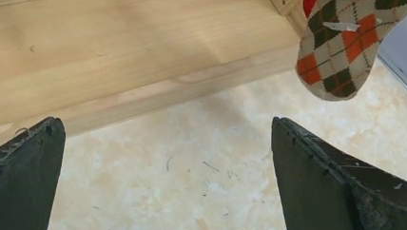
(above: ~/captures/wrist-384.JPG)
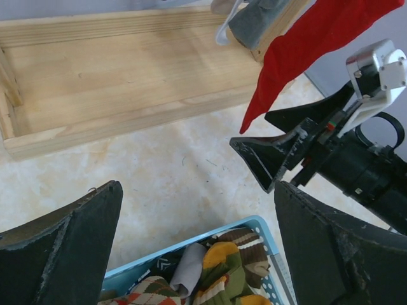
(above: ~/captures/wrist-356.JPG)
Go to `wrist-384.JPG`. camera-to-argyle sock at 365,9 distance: 33.2 cm.
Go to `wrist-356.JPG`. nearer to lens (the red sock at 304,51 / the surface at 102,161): The red sock at 304,51.
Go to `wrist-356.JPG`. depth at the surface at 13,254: 6.2 cm.
